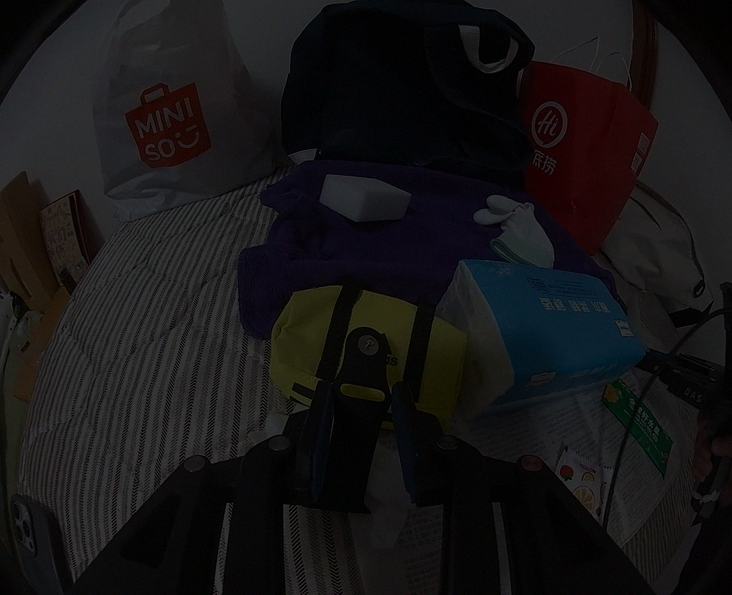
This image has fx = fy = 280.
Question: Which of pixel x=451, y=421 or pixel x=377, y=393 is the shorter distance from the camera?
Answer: pixel x=377, y=393

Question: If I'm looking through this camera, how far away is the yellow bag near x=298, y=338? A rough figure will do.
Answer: roughly 148 mm

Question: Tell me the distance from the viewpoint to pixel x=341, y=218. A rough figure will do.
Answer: roughly 237 mm

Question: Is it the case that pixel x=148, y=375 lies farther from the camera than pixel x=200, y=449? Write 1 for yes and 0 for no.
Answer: 1

